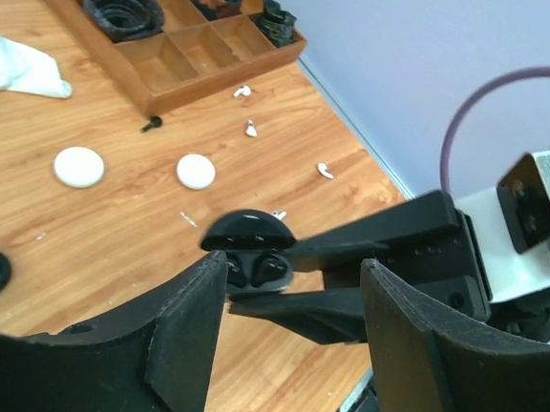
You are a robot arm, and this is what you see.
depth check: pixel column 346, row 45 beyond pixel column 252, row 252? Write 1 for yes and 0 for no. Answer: 1
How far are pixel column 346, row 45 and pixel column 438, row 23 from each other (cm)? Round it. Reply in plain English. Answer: Best guess: 19 cm.
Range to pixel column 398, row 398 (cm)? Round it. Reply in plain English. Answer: 9 cm from the camera.
